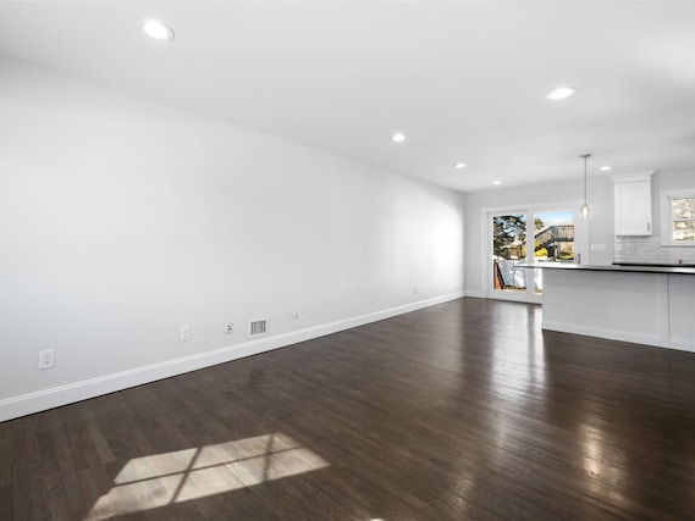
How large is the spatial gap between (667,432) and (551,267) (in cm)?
310

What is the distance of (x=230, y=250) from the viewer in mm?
3544

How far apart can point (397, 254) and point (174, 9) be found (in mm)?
4820

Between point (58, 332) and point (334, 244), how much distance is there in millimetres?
3242

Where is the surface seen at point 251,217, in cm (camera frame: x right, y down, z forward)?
(-115, -50, 373)

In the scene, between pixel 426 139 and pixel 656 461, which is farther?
pixel 426 139

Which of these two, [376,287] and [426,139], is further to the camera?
[376,287]

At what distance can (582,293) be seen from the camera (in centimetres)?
486

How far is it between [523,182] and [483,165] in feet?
6.58

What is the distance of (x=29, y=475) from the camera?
1.71 m

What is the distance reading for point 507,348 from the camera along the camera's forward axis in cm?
409

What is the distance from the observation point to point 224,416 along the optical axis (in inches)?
93.6

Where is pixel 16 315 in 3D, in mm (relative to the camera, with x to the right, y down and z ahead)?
(-2479, 410, 2272)

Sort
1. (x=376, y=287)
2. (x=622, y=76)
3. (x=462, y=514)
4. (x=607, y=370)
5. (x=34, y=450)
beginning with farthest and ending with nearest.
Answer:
(x=376, y=287) > (x=607, y=370) > (x=622, y=76) > (x=34, y=450) > (x=462, y=514)

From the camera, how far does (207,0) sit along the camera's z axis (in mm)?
1841

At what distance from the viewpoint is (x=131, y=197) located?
2.82 meters

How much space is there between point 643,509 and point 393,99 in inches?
128

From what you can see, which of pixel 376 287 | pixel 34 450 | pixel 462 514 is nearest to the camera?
pixel 462 514

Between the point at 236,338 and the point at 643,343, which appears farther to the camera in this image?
the point at 643,343

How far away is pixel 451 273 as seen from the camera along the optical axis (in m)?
7.80

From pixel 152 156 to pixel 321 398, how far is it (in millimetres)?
2709

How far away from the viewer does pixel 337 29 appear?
2114mm

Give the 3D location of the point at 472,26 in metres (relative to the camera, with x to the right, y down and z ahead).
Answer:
(0.79, -1.51, 2.11)
